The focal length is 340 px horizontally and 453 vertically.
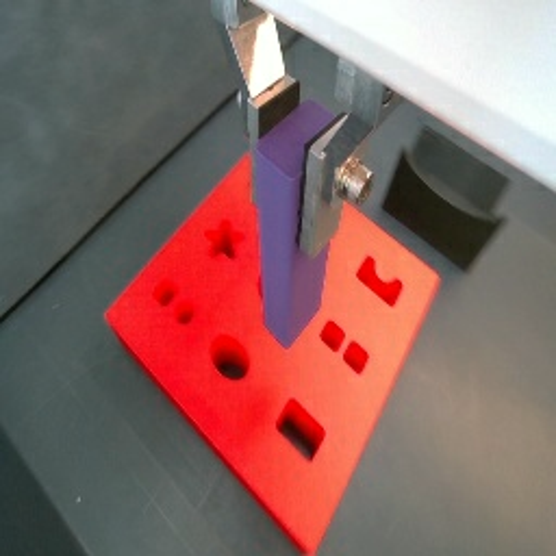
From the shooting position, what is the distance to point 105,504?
11.36 inches

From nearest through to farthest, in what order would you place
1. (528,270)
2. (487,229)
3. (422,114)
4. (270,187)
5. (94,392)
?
(270,187) → (94,392) → (487,229) → (528,270) → (422,114)

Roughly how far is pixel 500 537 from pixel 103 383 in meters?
0.38

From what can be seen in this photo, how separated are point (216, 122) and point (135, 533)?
1.255ft

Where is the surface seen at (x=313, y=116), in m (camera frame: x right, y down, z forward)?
(0.017, -0.051, 0.140)

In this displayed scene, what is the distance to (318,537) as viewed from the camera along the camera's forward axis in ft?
0.80

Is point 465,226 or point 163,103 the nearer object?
point 465,226

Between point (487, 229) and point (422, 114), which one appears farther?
point (422, 114)

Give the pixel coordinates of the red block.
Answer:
(239, 370)

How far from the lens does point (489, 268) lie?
0.41 metres

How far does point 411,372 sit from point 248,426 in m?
0.18

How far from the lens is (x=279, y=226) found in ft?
0.47

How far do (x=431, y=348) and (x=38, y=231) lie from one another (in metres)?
0.43

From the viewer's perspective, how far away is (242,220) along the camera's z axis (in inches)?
13.87

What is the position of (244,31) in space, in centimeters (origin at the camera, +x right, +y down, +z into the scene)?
(-1.0, -6.6, 11.9)

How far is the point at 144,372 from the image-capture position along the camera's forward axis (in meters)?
0.34

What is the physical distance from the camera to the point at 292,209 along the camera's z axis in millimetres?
134

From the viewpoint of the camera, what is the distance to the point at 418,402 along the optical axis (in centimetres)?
33.7
